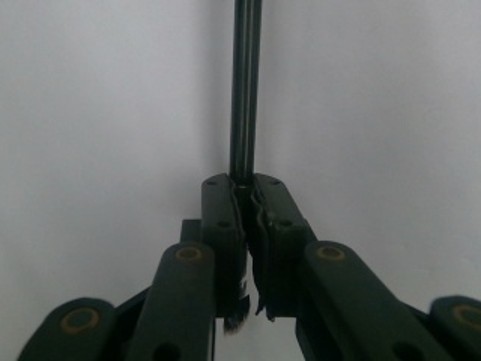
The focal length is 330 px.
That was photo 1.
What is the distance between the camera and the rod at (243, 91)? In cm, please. approx. 8.5 cm
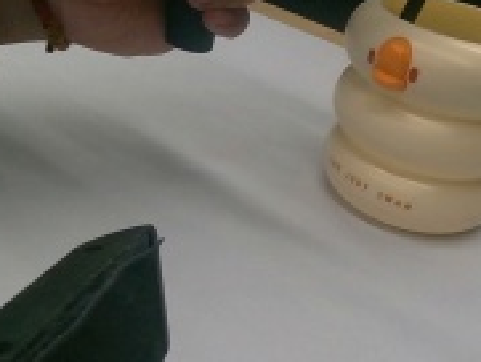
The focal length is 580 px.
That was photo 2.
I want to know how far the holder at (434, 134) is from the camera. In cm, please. approx. 24.9 cm
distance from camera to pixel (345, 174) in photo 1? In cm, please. approx. 12.4 cm
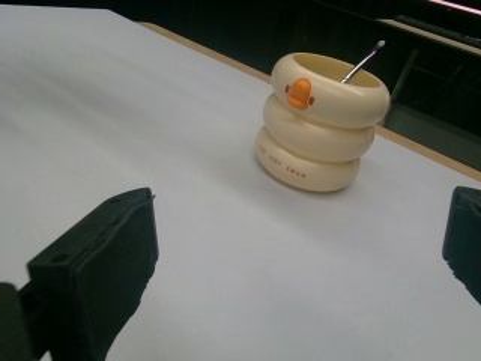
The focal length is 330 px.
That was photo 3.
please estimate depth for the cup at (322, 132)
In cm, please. approx. 25.2 cm
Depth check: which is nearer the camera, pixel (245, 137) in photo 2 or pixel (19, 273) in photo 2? pixel (19, 273) in photo 2
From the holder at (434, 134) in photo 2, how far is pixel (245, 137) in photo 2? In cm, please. approx. 13.5 cm
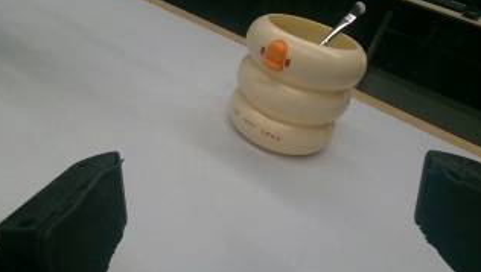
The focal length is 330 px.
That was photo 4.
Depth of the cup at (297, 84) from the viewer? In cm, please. approx. 25.3 cm
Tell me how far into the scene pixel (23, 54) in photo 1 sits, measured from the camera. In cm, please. approx. 10.4 cm
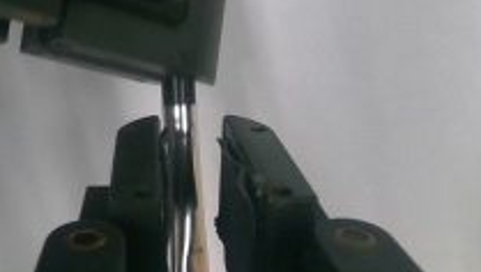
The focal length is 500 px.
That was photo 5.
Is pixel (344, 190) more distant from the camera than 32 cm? no
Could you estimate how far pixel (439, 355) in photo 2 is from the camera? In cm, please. approx. 21.4 cm
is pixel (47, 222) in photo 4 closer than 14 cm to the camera yes
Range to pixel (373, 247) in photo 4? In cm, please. approx. 22.7 cm
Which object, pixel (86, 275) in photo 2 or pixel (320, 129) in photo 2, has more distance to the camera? pixel (320, 129) in photo 2
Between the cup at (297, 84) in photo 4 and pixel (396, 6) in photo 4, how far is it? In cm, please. approx. 106.1 cm
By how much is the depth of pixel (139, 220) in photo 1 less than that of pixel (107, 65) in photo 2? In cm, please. 30.5 cm
